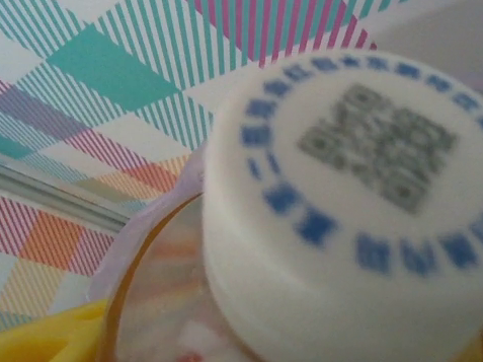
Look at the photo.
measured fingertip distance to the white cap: 5 cm
